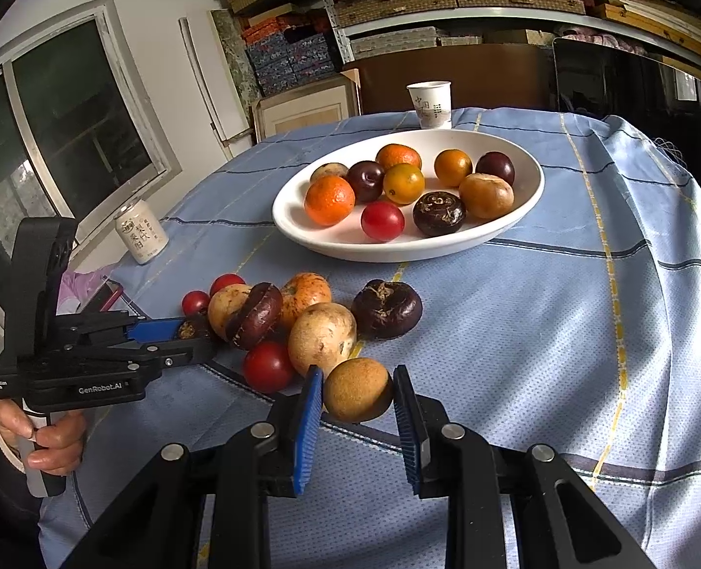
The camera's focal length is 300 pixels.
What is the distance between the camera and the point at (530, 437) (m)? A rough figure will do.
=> 0.11 m
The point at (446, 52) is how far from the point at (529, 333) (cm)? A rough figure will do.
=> 129 cm
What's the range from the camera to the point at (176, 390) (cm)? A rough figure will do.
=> 19 cm
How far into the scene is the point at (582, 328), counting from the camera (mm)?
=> 139 mm
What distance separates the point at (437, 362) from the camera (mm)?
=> 157 mm
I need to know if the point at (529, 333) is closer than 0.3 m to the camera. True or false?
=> true
